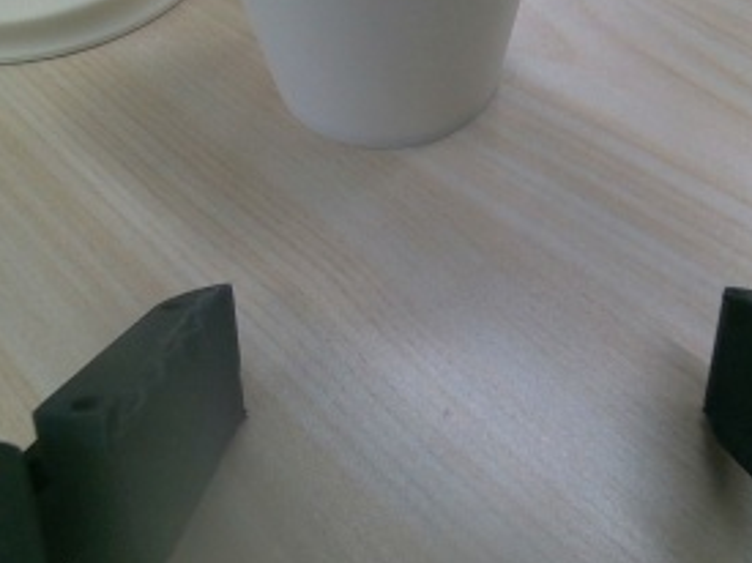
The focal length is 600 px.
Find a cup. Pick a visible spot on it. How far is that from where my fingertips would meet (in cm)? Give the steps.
Where the fingertips would meet: pixel (467, 318), depth ≈ 11.2 cm
Cup: pixel (384, 31), depth ≈ 11.0 cm
Ahead = object depth − fingertip depth = 11.0 − 11.2 = -0.2 cm
Right of the fingertips ≈ -1.5 cm
Down from the fingertips ≈ -5.3 cm
Distance = √(ahead² + right² + down²) = √((-0.2)² + (-1.5)² + (-5.3)²) = 5.5 cm
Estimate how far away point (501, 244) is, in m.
0.123
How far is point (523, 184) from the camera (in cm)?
13.1
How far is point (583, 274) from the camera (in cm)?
12.0
